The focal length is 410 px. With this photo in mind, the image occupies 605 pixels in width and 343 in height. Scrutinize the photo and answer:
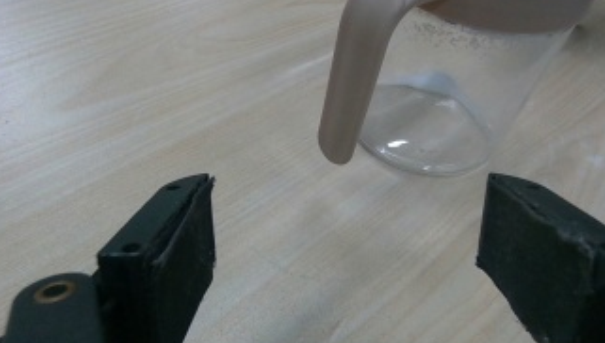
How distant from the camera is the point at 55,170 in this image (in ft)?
0.579

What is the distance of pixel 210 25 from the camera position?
0.845ft

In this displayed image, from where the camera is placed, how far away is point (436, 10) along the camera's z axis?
130 mm

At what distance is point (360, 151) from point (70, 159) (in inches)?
5.18

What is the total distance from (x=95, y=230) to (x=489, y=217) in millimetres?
141

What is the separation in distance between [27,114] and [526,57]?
219 millimetres

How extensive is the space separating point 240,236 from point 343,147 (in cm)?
5.4

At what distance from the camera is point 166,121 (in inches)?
7.88

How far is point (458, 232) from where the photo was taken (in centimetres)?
17.2

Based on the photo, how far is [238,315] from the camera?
0.142 metres

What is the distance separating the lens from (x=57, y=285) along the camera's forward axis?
0.068m

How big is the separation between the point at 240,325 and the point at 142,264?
0.084 meters

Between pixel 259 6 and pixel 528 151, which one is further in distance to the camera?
pixel 259 6

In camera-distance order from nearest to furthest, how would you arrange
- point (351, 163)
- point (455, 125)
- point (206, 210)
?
point (206, 210) < point (455, 125) < point (351, 163)

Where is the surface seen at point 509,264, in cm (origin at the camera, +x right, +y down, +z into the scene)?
(4.5, 2.0, 8.7)

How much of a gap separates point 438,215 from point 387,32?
8.9 cm

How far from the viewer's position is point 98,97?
0.208 meters

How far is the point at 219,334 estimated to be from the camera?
0.138 m

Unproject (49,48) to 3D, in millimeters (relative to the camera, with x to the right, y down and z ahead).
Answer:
(-141, -69, 230)

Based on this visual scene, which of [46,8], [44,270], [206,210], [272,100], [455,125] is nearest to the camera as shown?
[206,210]

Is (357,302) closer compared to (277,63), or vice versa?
(357,302)

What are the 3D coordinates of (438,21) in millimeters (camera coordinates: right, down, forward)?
(47, -52, 139)

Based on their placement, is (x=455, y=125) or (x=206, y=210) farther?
(x=455, y=125)
